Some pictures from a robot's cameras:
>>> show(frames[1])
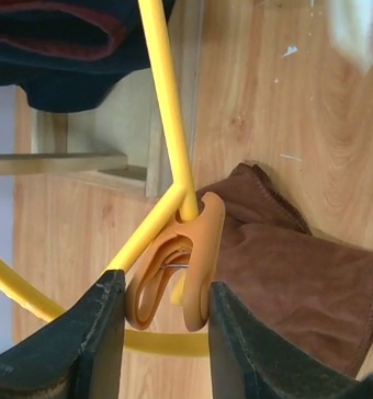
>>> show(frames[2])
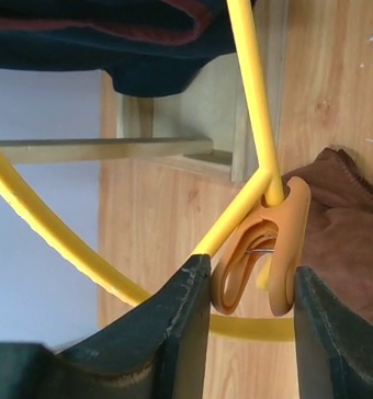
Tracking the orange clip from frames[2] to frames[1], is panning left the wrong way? no
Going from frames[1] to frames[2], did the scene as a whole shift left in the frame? no
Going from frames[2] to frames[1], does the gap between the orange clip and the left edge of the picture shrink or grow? shrink
